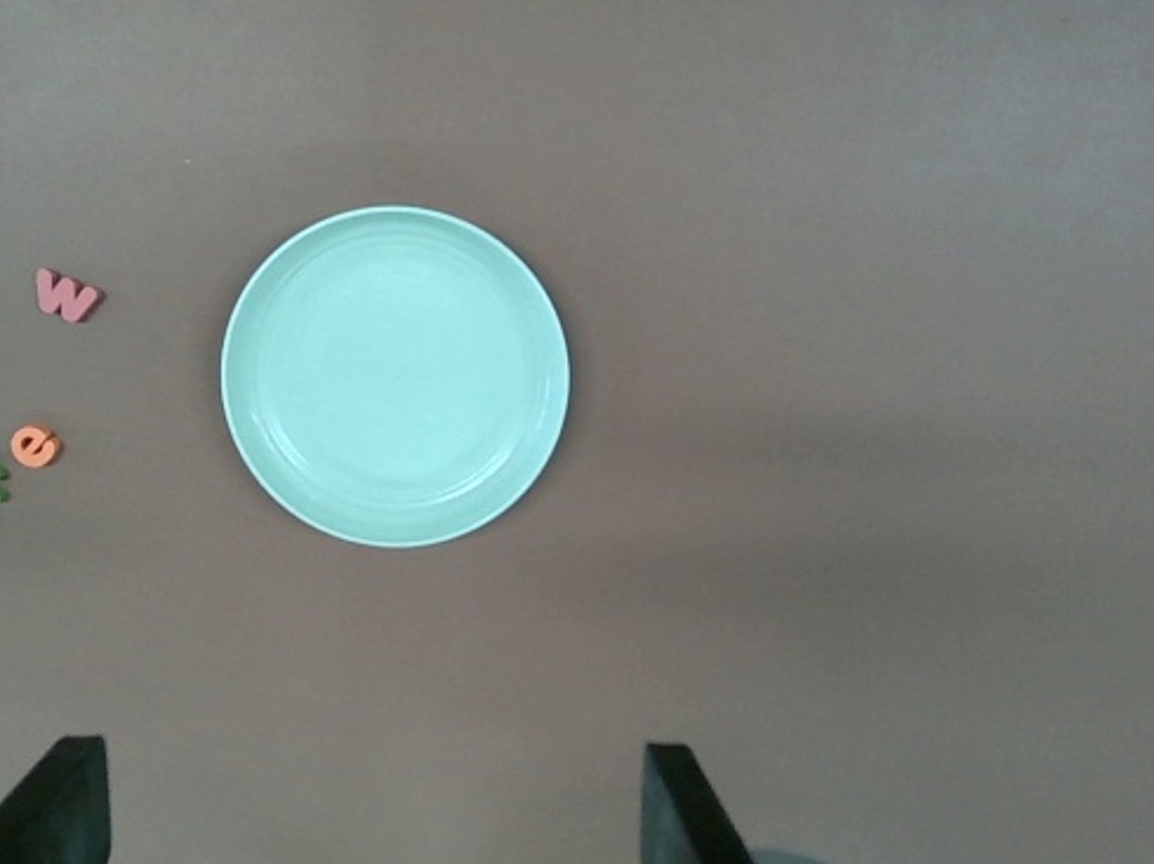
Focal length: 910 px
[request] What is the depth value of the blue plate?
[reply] 21.0 inches
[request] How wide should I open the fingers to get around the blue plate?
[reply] 7.8 inches
